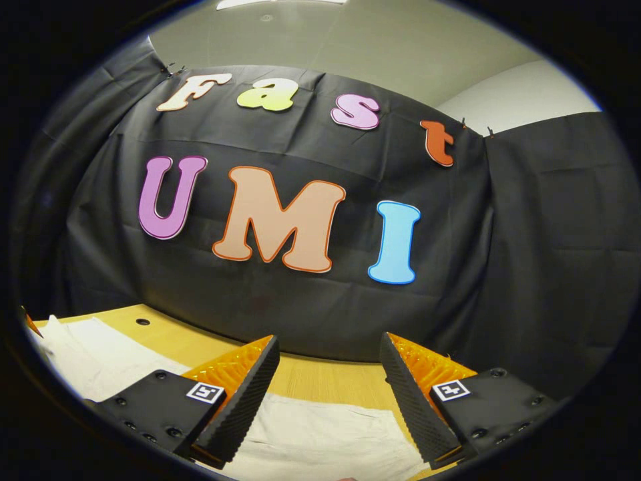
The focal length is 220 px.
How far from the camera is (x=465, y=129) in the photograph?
74.8 cm

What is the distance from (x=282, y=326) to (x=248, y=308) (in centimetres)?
11.0

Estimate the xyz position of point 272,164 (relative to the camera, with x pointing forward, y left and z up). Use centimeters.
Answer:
(53.9, 13.2, 23.7)

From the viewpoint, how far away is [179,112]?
0.498 metres

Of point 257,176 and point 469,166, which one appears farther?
point 469,166

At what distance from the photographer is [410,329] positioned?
0.588 metres

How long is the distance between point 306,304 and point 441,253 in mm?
476

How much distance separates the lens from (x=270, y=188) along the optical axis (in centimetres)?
53.4

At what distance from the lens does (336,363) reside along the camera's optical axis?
56.8cm

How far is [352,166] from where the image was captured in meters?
0.582

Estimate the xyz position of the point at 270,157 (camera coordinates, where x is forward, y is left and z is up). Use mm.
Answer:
(539, 139, 259)

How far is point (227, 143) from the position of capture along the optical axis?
1.725ft

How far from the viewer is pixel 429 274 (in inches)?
23.99

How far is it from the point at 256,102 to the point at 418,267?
2.641 feet

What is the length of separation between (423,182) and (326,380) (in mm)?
761

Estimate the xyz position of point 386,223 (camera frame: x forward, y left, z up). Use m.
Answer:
(0.594, -0.190, 0.057)

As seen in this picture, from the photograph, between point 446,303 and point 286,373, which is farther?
point 446,303

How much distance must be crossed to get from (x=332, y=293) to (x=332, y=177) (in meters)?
0.362

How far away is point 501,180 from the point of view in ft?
2.236

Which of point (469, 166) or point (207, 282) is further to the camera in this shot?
point (469, 166)

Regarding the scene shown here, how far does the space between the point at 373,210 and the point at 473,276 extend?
507mm
